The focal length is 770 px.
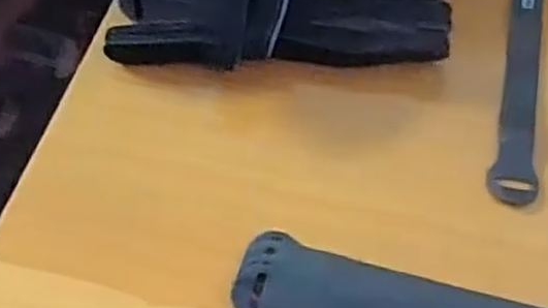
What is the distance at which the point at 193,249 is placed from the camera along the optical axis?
0.42 metres

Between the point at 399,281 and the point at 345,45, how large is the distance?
0.15 meters

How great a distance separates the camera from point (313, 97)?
1.522ft

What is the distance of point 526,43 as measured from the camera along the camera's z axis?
46.3 cm

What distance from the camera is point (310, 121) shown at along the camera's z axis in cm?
45.7

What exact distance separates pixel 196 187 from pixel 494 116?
176mm

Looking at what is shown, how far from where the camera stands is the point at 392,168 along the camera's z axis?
1.426ft

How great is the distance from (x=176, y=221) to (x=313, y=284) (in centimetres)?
8.8

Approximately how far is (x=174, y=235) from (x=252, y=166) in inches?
2.24

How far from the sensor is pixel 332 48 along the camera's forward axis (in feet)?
1.55

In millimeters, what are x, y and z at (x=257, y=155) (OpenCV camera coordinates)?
(-9, 1, 450)

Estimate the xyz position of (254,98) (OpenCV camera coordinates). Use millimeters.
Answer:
(-11, -33, 465)

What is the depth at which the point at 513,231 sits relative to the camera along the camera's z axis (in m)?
0.40

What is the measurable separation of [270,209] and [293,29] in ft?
0.38

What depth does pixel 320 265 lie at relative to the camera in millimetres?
398

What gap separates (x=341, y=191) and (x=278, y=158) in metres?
0.04

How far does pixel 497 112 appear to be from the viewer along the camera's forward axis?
441mm

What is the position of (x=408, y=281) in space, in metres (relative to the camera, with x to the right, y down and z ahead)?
(0.068, 0.064, 0.389)
